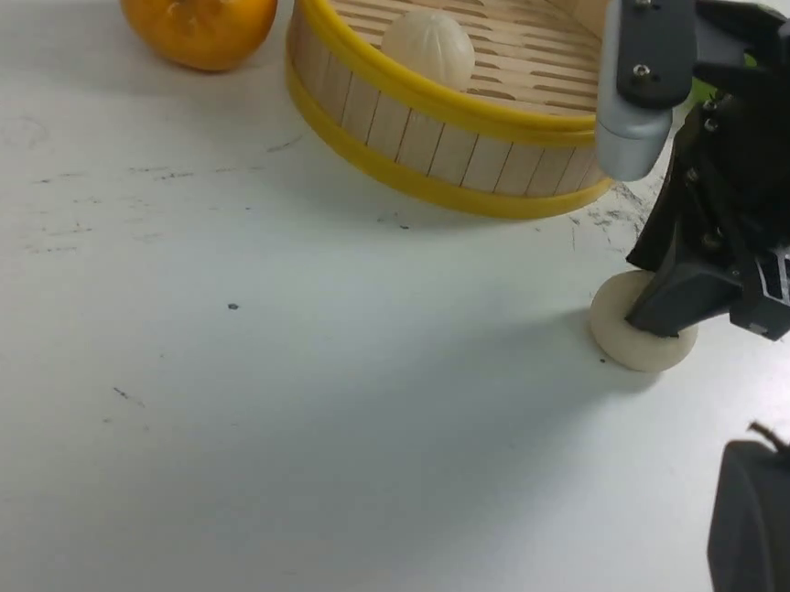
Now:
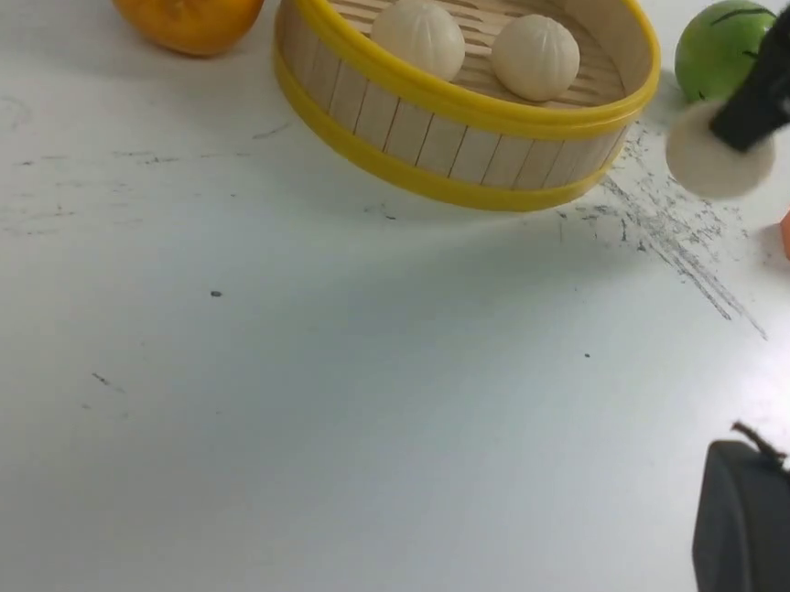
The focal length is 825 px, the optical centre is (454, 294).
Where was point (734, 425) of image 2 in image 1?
[751, 425]
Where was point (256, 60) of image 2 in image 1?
[269, 75]
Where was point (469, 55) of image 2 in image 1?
[479, 64]
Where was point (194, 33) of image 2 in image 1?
[207, 49]
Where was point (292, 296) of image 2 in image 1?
[308, 307]
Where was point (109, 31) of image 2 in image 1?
[123, 49]
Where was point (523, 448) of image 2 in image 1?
[540, 455]
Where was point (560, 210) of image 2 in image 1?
[573, 216]
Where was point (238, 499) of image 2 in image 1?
[259, 510]
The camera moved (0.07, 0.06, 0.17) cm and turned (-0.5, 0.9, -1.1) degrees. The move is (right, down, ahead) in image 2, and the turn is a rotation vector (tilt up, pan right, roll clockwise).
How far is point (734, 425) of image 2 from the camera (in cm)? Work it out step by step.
In image 1: (751, 425)
Lens distortion: small
With the camera's turn undone = (751, 425) rotated by (0.5, -0.9, 1.1) degrees = (734, 422)
Shift in y = 422 - 425 = -3 px, too small to triangulate
Depth ≈ 40.9 cm
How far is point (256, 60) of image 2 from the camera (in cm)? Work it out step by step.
In image 1: (269, 75)
Lens distortion: small
With the camera's turn undone = (269, 75) rotated by (0.5, -0.9, 1.1) degrees = (259, 63)
Shift in x = 259 - 256 = 3 px, too small to triangulate
Depth ≈ 48.0 cm
